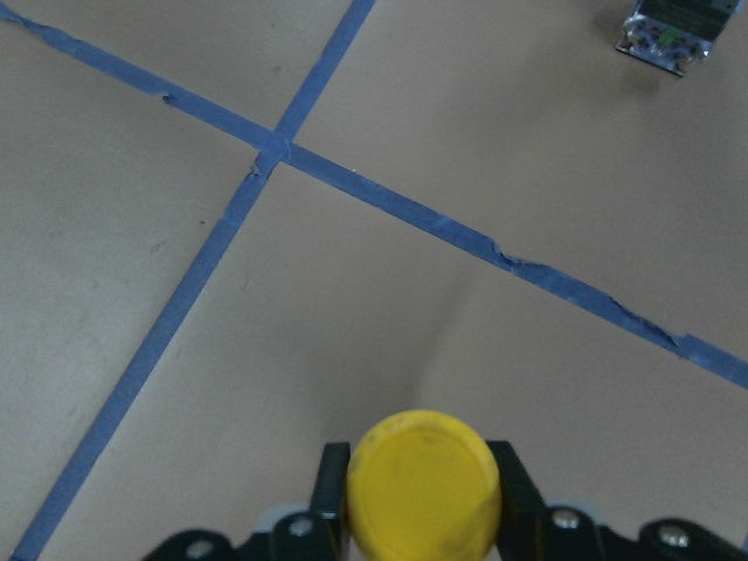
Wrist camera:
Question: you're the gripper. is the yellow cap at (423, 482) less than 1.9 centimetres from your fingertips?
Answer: No.

